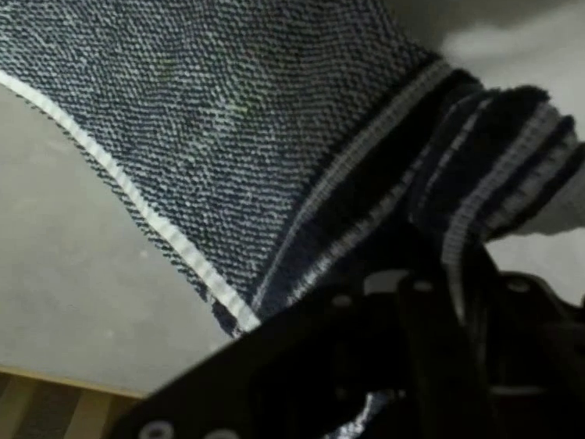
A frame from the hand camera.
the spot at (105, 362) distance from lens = 42 cm.
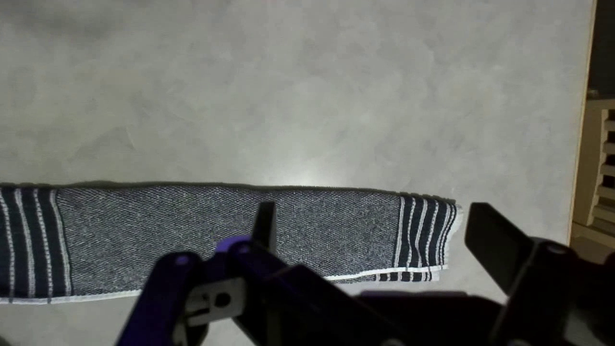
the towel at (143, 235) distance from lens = 47 cm.
